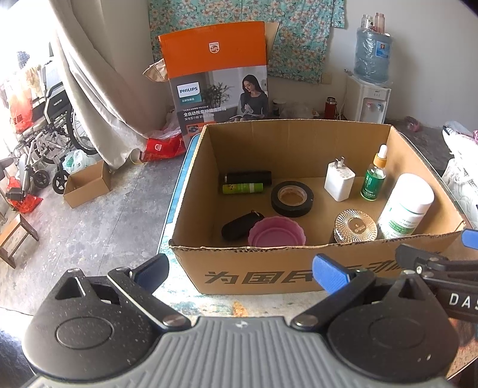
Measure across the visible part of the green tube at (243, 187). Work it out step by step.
True span ~ 6.7 cm
Opposite edges: (222, 189), (263, 187)
Apparent span = sqrt((263 - 222)**2 + (189 - 187)**2) = 41 px
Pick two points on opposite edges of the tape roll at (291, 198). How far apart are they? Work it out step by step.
True span ~ 6.6 cm
Opposite edges: (271, 199), (313, 199)
Apparent span = 313 - 271 = 42 px
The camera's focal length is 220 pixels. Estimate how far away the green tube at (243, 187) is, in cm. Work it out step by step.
Distance from the camera = focal length * true span / apparent span = 220 * 6.7 / 41 = 36.0 cm
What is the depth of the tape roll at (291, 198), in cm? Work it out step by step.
Distance from the camera = focal length * true span / apparent span = 220 * 6.6 / 42 = 34.6 cm
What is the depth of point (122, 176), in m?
1.245
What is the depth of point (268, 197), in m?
0.362
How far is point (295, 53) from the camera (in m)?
1.298
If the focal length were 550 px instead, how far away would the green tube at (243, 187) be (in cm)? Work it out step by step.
Distance from the camera = focal length * true span / apparent span = 550 * 6.7 / 41 = 89.9 cm
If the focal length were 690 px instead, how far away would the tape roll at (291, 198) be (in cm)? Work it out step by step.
Distance from the camera = focal length * true span / apparent span = 690 * 6.6 / 42 = 108.4 cm
